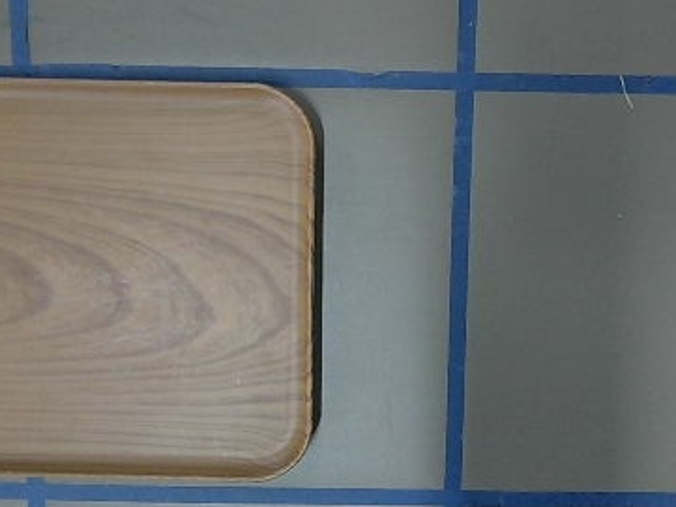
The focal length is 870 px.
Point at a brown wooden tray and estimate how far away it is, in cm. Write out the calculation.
Position in the image: (60, 270)
Edge pixels: (57, 471), (64, 80)
Span in the image = sqrt((64 - 57)^2 + (471 - 80)^2) = 391 px
Physical span: about 22.4 cm
Distance = focal length * physical span / span in the image = 870 * 22.4 / 391 = 49.8 cm
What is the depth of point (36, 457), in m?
0.502
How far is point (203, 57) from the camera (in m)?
0.476
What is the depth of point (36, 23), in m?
0.473
